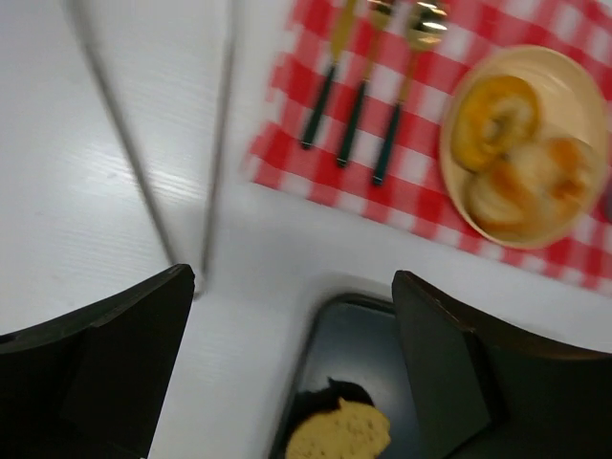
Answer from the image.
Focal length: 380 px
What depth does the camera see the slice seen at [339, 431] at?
About 14 in
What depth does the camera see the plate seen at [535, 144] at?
About 13 in
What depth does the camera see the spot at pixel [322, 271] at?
About 15 in
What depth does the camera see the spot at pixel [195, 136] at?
About 13 in
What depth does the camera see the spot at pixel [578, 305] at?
About 18 in
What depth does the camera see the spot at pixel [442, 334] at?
About 4 in
